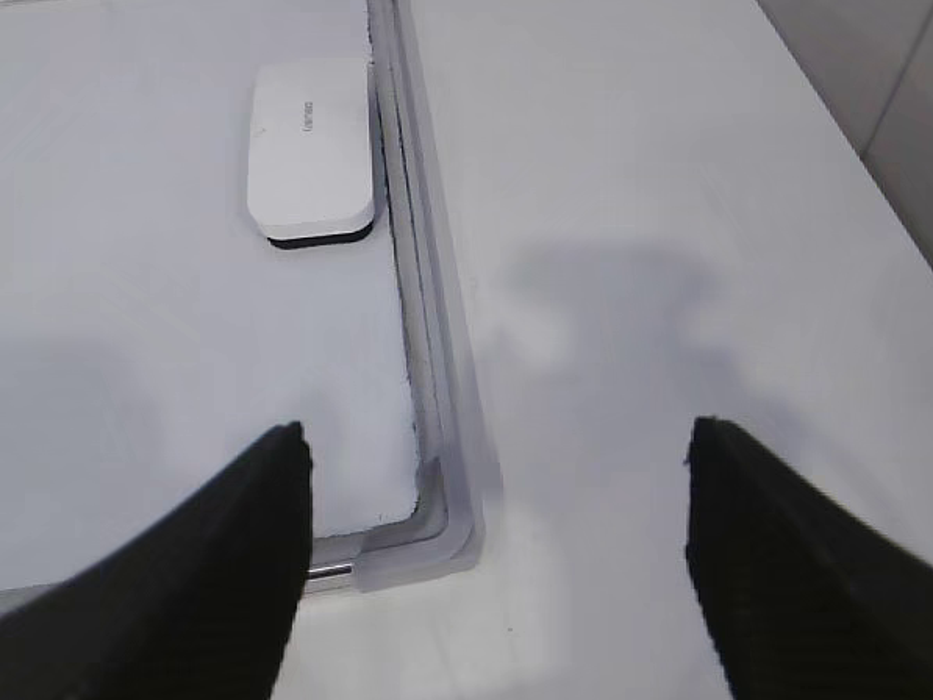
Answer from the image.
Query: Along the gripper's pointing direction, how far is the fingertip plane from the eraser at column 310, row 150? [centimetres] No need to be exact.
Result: 29 centimetres
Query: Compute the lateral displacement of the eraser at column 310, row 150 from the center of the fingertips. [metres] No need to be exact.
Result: Left 0.09 metres
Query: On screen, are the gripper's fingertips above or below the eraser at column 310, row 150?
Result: Below
